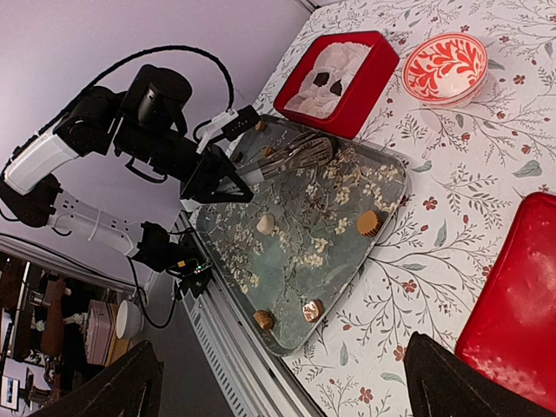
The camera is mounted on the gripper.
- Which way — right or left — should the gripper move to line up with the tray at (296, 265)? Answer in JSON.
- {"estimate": "right"}
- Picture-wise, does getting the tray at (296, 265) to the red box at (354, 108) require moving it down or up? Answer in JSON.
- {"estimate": "up"}
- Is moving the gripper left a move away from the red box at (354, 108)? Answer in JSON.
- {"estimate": true}
